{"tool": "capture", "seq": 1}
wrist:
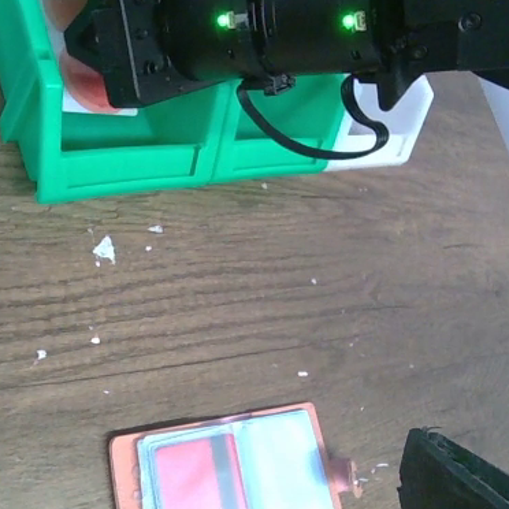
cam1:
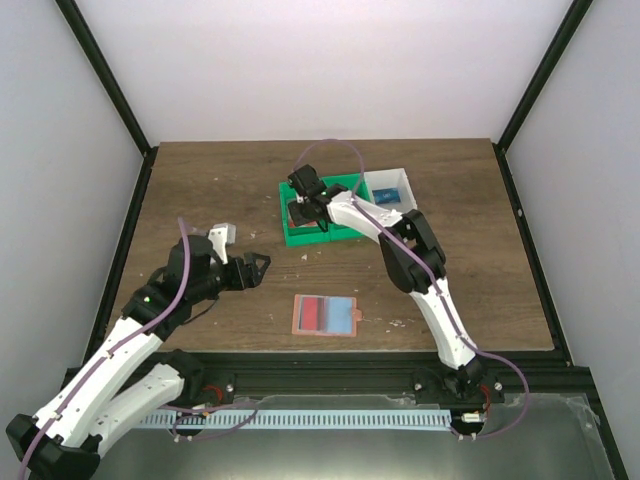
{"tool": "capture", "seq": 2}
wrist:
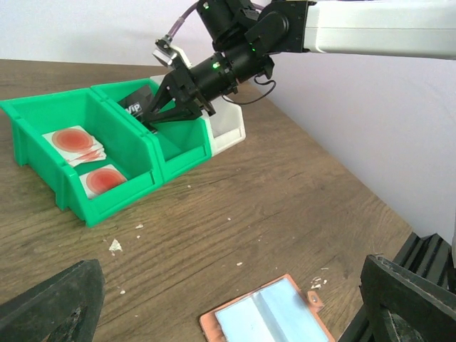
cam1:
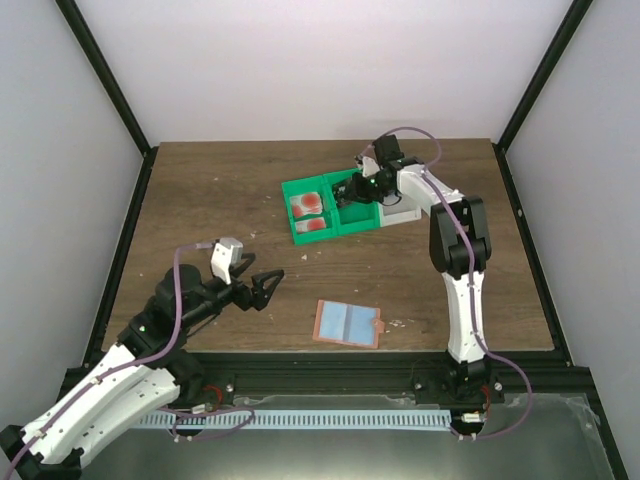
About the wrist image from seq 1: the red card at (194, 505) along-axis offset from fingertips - 146mm
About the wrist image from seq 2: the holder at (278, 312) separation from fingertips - 304mm
